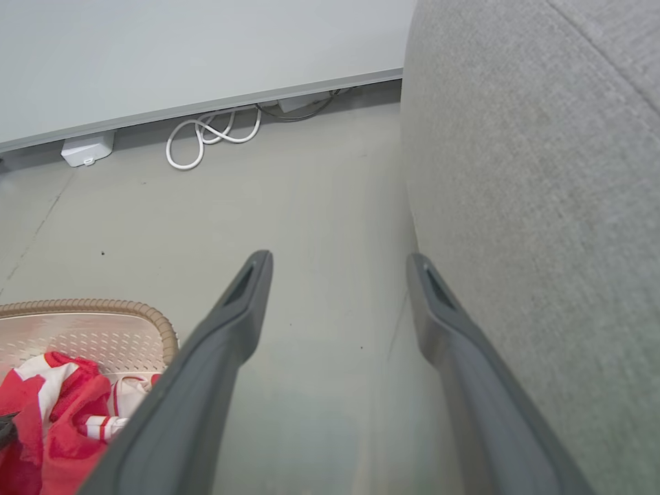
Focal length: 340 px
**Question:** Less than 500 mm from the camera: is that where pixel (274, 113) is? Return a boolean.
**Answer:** false

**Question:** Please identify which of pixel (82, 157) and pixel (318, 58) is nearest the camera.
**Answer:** pixel (318, 58)

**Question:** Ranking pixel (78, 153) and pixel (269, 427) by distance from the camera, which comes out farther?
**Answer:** pixel (78, 153)

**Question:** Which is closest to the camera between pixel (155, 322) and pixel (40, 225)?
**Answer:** pixel (155, 322)

